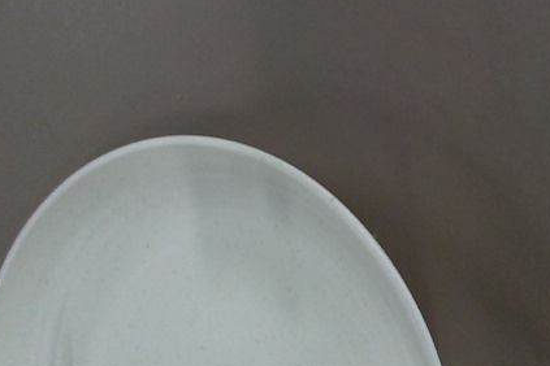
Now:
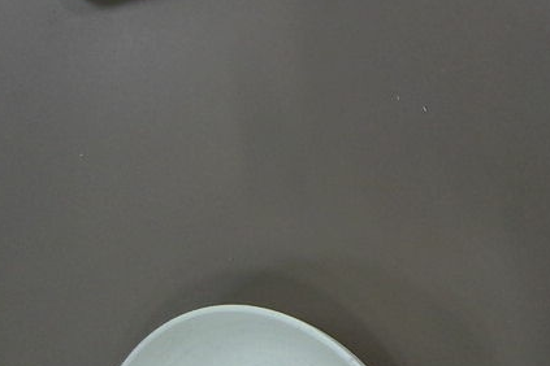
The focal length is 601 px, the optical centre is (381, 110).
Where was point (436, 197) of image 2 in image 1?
[454, 5]
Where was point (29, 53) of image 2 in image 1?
out of view
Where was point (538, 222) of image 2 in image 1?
out of view
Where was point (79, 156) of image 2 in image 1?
out of view
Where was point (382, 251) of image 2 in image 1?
[379, 77]
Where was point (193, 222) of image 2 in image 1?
[135, 53]
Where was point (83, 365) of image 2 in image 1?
out of view
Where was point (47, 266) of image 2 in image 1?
out of view
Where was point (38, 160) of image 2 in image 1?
out of view
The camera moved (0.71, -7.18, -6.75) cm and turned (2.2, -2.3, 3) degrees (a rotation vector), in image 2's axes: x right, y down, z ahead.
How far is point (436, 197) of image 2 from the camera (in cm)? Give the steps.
Same point in image 1: (454, 5)
Lens distortion: small
Without the rotation = (454, 5) rotated by (-2.2, 2.3, -3) degrees = (473, 24)
Disparity in y = 24 - 197 = -173 px
Pixels from centre = 24 - 110 = -86 px
Depth = (focal length × move down - pixels from centre × move ahead) / disparity = (601 × (-7.18) - (-86) × (-6.75)) / (-173) = (-4315.18 - 580.5) / (-173) = -4895.68 / (-173) = 28.3 cm
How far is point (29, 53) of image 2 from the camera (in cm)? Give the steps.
Same point in image 1: out of view, so can't triangulate
Depth by eye ≈ 40.0 cm
